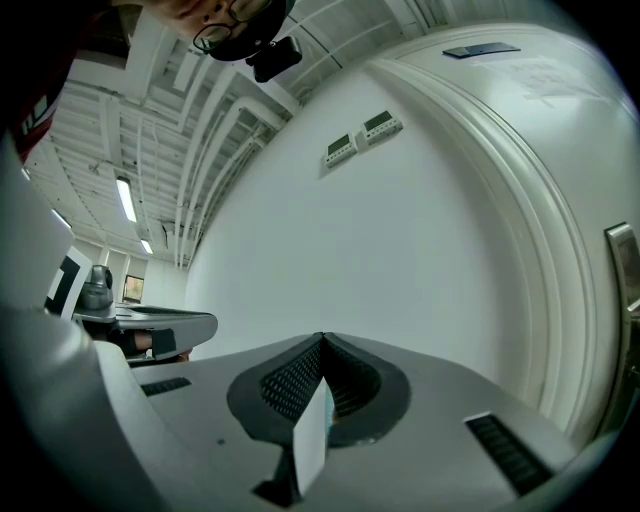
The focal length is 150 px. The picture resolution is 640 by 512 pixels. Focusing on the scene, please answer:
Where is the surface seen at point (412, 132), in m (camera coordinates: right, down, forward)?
(0.179, -0.247, 0.223)

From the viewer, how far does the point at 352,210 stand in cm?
27.4

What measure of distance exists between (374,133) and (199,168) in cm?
171.6

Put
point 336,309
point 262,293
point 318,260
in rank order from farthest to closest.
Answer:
1. point 262,293
2. point 318,260
3. point 336,309

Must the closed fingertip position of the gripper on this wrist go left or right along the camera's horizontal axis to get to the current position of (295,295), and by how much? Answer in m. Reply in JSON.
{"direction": "left", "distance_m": 0.050}

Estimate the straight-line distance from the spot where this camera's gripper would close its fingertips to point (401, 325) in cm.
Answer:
13.3

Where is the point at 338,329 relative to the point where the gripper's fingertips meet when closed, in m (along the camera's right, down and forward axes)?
(0.033, 0.065, 0.123)

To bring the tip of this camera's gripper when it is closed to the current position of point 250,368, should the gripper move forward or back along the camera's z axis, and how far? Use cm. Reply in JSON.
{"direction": "back", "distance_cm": 5.2}

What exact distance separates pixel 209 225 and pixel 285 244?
2.36 m

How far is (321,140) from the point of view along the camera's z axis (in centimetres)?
43.2

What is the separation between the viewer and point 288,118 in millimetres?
846

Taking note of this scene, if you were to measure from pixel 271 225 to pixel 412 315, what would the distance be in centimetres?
45.5

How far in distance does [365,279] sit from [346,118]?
19.83 inches

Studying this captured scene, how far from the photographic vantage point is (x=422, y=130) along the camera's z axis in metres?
0.21

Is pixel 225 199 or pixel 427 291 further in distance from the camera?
pixel 225 199

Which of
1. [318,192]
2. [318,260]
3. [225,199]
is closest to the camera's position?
[318,260]

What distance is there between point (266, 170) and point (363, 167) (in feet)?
2.11

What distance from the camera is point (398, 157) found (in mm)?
233

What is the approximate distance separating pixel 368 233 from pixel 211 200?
2.33m

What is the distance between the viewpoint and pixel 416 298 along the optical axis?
6.69 inches

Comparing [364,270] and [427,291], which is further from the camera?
[364,270]

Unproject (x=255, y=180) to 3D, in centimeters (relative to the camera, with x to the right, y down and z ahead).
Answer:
(-40.2, -45.9, 81.0)

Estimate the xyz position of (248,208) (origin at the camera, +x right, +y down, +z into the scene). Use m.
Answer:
(-0.386, -0.252, 0.725)

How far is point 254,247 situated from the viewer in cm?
52.7

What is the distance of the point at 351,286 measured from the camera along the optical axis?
0.773 feet

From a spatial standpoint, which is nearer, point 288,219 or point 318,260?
point 318,260

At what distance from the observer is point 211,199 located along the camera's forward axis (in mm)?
1735
